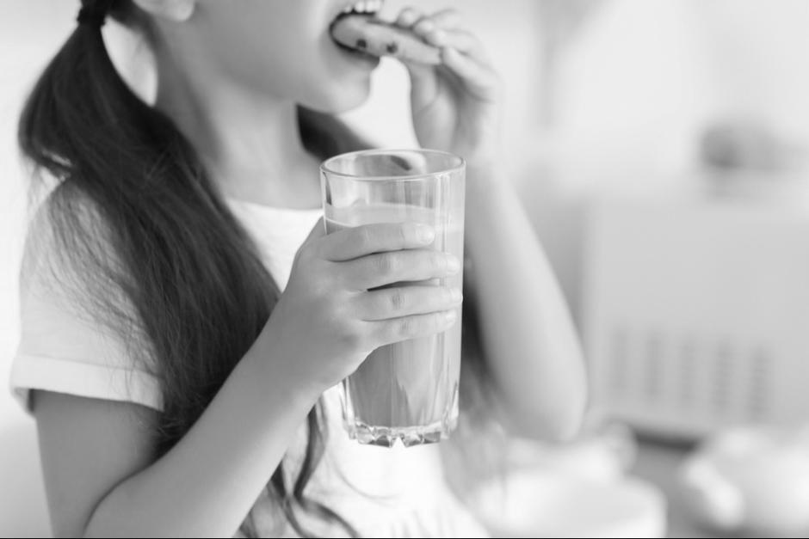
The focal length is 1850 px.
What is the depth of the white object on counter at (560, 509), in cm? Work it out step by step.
Endpoints: (475, 504), (667, 505)
Real size ≈ 13.8 cm
Apparent size = √((667 - 475)² + (505 - 504)²) = 192 px
Distance from the camera = focal length × real size / apparent size = 1850 × 13.8 / 192 = 133.0 cm
